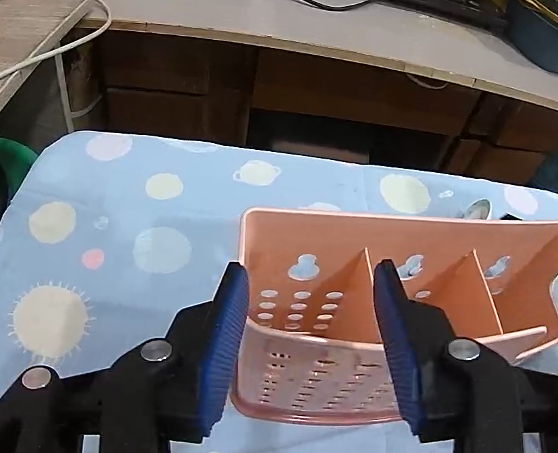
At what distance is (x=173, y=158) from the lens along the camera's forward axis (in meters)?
0.390

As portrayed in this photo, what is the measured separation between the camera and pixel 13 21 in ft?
1.288

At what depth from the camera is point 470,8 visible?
0.635 metres

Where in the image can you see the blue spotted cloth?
(119, 211)

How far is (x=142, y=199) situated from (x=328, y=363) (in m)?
0.248

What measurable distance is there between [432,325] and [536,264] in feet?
0.593

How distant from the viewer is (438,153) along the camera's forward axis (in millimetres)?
848

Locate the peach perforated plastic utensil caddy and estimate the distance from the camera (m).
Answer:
(441,284), 0.229 m

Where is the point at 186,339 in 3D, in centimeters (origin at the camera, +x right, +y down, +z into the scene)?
(-2.0, 2.5, 8.7)

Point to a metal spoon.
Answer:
(477, 208)

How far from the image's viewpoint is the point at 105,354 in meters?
0.266

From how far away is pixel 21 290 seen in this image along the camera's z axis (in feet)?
0.918

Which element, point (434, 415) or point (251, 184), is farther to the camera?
point (251, 184)

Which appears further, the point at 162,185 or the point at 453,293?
the point at 162,185

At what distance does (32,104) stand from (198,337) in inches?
24.67

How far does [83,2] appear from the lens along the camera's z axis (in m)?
0.443

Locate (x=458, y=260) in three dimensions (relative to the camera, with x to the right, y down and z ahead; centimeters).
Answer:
(9.8, 2.1, 21.5)

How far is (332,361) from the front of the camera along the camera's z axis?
0.164 metres

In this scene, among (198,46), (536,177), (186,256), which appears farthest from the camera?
(536,177)

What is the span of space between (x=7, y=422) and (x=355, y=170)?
387mm
